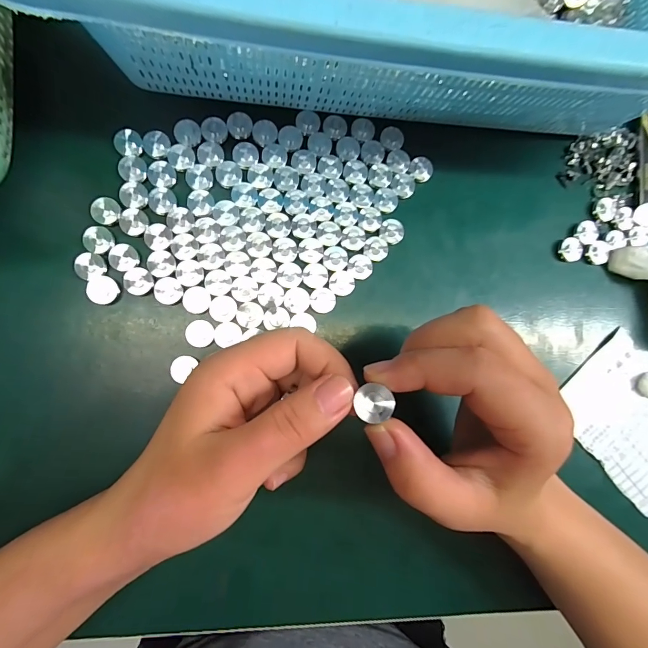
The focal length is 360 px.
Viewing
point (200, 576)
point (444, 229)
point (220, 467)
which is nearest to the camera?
point (220, 467)

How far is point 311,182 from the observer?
8.76 inches

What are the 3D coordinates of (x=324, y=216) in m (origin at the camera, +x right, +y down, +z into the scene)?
(0.000, -0.066, 0.222)

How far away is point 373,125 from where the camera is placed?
0.23 meters

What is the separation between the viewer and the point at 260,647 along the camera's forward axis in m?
0.25

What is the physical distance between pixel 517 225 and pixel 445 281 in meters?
0.07

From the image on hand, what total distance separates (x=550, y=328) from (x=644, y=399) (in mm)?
81

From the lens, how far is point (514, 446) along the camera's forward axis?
0.13 m

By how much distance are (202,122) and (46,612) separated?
0.790 ft

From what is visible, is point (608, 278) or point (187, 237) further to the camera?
point (608, 278)

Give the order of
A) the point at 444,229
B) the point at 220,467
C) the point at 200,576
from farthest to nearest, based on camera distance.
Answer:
the point at 444,229 → the point at 200,576 → the point at 220,467

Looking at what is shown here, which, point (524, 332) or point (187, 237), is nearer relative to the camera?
point (187, 237)

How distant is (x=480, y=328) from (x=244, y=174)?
0.16 metres

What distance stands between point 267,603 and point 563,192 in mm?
320

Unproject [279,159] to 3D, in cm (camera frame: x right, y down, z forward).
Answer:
(-2.7, -10.0, 22.2)

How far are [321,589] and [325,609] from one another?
0.40 inches

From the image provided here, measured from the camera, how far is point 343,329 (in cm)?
22.2

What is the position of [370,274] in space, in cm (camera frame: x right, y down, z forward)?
(2.9, -3.1, 22.5)

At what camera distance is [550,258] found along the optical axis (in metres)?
0.25

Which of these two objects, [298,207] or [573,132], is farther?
[573,132]

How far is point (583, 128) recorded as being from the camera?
0.25 meters

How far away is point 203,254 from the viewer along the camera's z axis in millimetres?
211

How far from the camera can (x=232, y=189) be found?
21.5 centimetres
